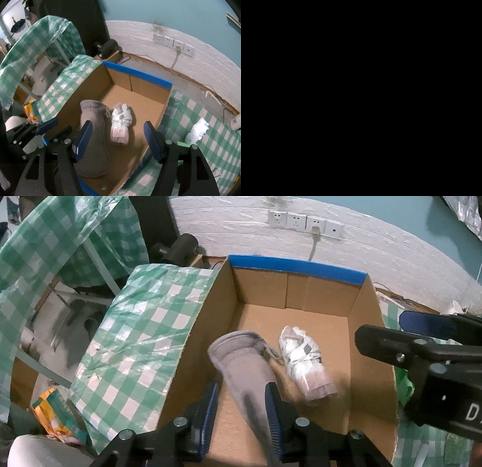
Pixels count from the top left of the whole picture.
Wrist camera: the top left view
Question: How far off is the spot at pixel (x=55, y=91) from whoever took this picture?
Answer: 41.6 cm or so.

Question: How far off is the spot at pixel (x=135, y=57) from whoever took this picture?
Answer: 94.7 cm or so.

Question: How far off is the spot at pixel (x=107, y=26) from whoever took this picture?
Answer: 79.1 cm or so.

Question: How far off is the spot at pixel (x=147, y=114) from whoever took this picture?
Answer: 28.9 cm or so.

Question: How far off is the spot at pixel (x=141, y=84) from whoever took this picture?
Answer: 27.5 cm or so.

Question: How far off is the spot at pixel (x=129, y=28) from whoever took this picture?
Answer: 68.4 cm or so.

